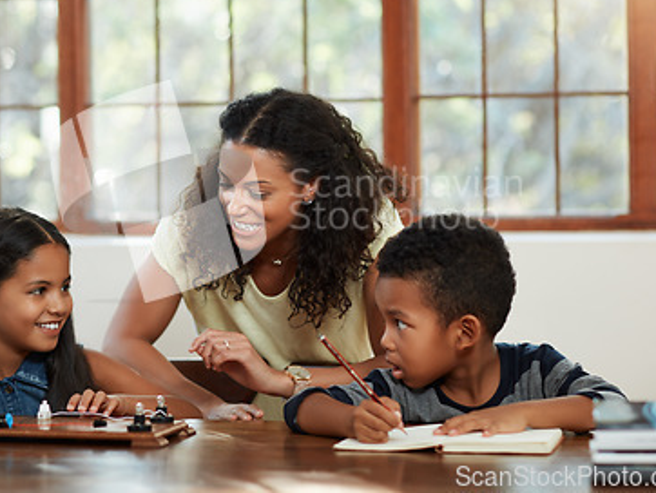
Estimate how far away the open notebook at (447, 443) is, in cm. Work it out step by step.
Endpoints: (342, 440), (560, 444)
Actual size ≈ 23.5 cm
Apparent size = √((560 - 342)² + (444 - 440)²) = 218 px
Focal length ≈ 2100 px
Distance from the camera = focal length · actual size / apparent size = 2100 · 23.5 / 218 = 226.4 cm
